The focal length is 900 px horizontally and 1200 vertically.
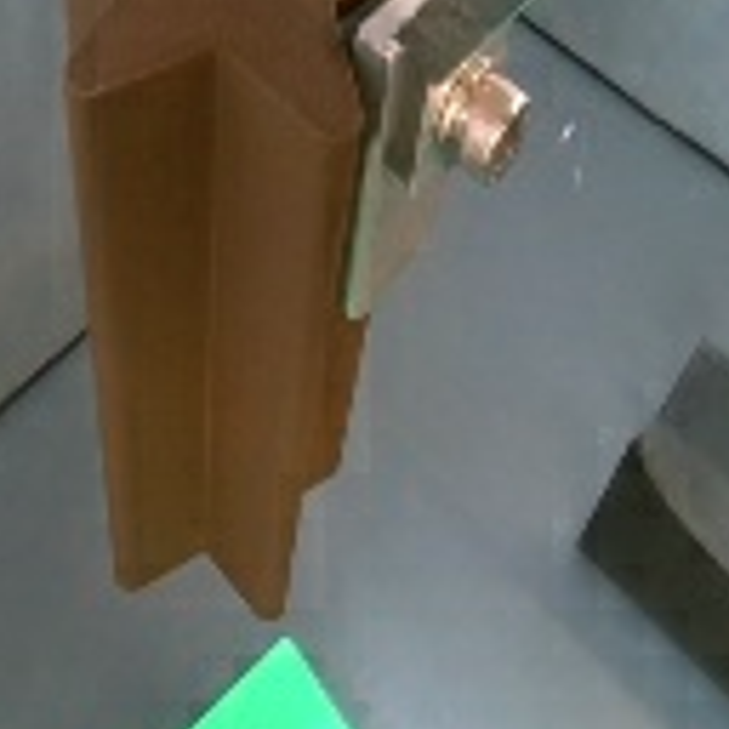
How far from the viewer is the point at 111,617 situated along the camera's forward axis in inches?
16.31

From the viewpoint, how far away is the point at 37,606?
411 mm

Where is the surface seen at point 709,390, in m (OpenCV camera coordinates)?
(0.173, 0.010, 0.489)

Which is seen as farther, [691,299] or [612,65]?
[612,65]

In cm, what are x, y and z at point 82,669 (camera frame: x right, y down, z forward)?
(-13.0, 10.7, 40.1)

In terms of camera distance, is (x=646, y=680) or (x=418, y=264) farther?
(x=418, y=264)

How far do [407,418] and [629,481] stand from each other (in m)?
0.114

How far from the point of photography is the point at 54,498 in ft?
1.440

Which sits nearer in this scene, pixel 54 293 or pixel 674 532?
pixel 674 532

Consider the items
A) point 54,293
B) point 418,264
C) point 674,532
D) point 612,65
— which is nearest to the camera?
point 674,532

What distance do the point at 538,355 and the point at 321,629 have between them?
0.180 m

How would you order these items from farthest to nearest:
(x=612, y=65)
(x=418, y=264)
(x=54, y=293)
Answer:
(x=612, y=65) > (x=418, y=264) > (x=54, y=293)

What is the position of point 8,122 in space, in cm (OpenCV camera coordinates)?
(-18.6, -9.5, 44.3)

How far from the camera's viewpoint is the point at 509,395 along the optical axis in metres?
0.510

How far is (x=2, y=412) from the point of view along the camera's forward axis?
18.04 inches

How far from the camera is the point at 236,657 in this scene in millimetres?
416

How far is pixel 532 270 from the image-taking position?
555mm

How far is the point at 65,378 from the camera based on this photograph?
474 millimetres

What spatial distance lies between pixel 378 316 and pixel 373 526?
0.344 feet

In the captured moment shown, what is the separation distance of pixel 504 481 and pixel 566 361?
2.95 inches

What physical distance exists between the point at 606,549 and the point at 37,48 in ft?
1.145

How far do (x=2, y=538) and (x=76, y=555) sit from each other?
0.126ft

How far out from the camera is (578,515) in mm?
480
